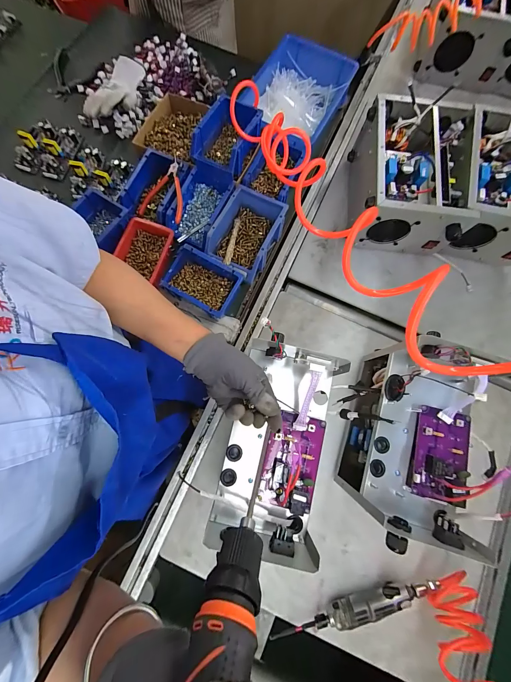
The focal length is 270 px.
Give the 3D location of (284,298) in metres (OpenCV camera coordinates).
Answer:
(0.069, -0.101, 0.644)

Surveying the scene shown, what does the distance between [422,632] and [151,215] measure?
40.40 inches

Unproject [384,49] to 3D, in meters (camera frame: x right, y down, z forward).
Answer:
(0.381, -0.860, 0.802)

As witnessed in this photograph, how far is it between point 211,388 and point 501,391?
0.675 m

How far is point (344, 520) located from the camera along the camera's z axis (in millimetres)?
538

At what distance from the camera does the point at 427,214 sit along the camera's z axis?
0.539m

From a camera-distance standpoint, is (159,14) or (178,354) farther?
(159,14)

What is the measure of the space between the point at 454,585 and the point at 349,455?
0.825ft

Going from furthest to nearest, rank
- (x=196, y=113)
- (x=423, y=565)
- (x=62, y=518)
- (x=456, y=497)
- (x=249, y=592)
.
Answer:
(x=196, y=113) > (x=423, y=565) > (x=456, y=497) > (x=62, y=518) > (x=249, y=592)

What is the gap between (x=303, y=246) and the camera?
677mm

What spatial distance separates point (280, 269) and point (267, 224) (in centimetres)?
10.6

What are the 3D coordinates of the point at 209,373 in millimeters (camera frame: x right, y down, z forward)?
(-60, 41, 351)

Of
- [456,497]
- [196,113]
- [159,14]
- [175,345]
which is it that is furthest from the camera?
[159,14]

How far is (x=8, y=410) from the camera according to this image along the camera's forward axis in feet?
0.613

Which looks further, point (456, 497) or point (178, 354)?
point (456, 497)

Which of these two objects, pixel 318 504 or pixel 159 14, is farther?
pixel 159 14

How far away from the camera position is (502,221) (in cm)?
54.7

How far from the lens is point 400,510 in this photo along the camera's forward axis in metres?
0.429

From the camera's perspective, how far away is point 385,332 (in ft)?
2.107

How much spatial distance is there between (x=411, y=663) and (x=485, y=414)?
497mm

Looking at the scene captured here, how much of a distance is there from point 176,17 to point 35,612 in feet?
4.297

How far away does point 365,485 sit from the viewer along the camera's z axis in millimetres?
436

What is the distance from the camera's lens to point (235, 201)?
0.597m
